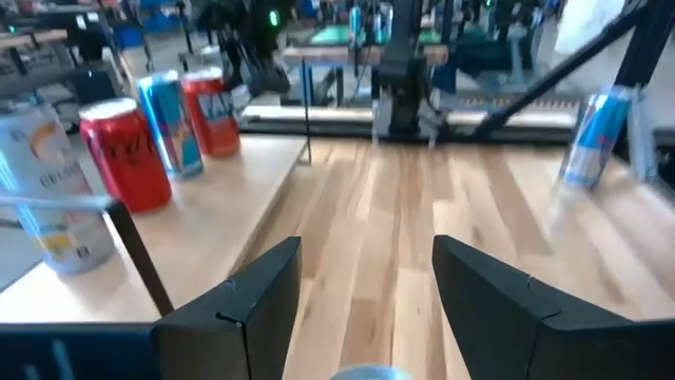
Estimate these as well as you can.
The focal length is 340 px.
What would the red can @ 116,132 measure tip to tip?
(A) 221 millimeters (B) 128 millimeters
(B)

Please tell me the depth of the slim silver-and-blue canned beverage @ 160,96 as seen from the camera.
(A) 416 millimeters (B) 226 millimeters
(A)

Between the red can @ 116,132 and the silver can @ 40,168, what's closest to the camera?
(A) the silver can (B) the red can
(A)

